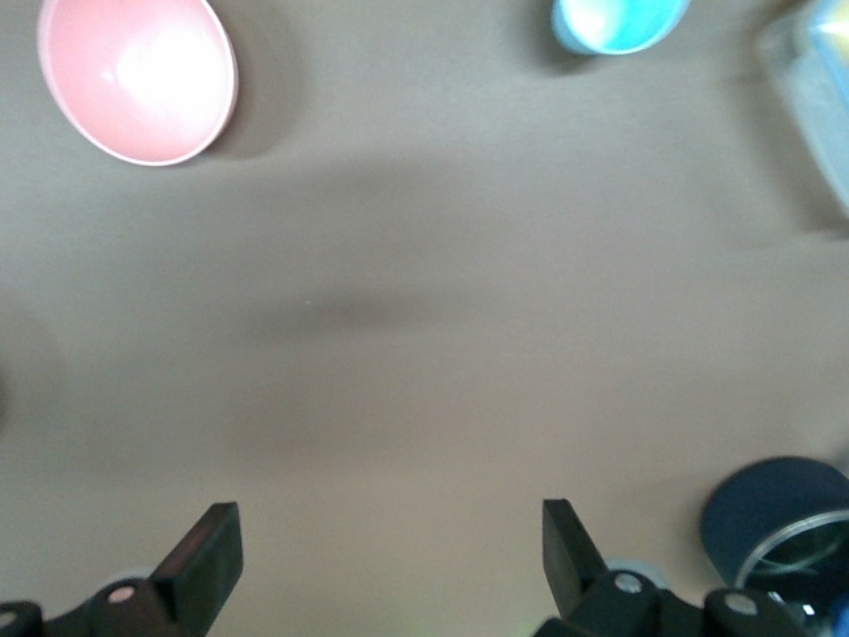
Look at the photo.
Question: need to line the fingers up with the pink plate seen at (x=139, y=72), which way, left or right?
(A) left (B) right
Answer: A

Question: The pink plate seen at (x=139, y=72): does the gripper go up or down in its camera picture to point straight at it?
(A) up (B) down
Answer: A

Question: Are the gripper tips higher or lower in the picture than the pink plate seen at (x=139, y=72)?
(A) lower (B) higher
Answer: A

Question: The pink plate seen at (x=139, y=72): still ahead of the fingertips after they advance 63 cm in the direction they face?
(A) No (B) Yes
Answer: A

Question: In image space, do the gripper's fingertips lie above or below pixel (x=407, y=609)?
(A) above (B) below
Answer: A

